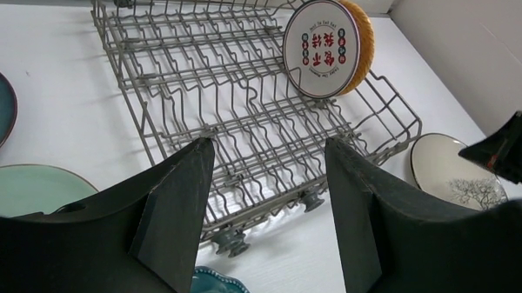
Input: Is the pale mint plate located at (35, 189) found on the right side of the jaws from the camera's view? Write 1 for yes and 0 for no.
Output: 0
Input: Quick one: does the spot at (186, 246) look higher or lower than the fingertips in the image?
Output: lower
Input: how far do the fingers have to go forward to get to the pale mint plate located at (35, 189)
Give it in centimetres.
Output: 8.7
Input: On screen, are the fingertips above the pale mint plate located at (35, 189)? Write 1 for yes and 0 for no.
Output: 1
